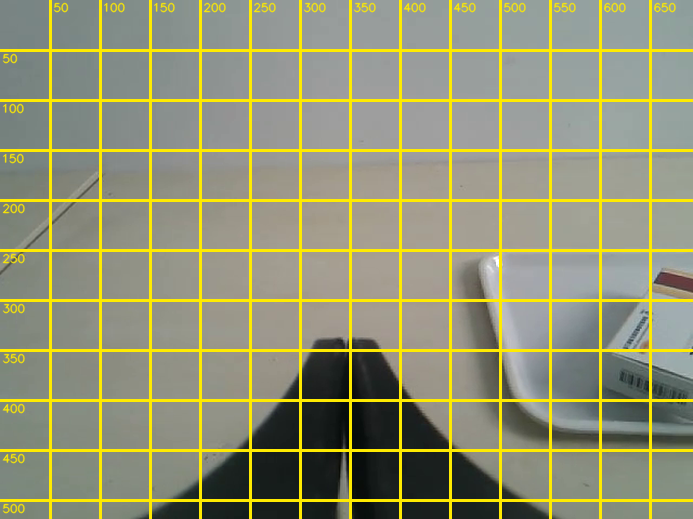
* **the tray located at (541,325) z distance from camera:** 41.3 cm
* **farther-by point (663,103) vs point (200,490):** 57.5 cm
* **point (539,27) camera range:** 59.8 cm
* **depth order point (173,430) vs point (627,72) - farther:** Point (627,72)
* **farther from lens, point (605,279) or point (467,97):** Point (467,97)
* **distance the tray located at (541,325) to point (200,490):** 39.0 cm
